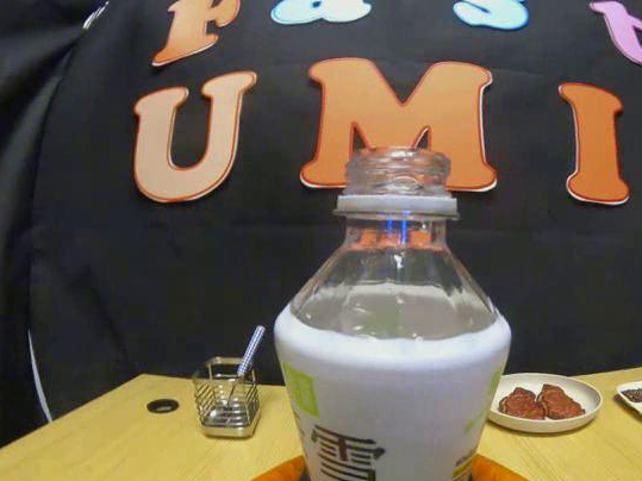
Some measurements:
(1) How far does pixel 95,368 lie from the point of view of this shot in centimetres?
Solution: Approx. 74.2 centimetres.
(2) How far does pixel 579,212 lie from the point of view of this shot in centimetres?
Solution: Approx. 61.8 centimetres.
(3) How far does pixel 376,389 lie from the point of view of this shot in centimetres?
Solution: Approx. 7.1 centimetres.
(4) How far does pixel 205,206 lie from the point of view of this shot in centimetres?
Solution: Approx. 71.6 centimetres.
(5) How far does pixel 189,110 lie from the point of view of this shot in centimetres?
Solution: Approx. 74.8 centimetres.
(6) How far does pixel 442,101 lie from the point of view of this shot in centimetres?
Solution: Approx. 66.4 centimetres.
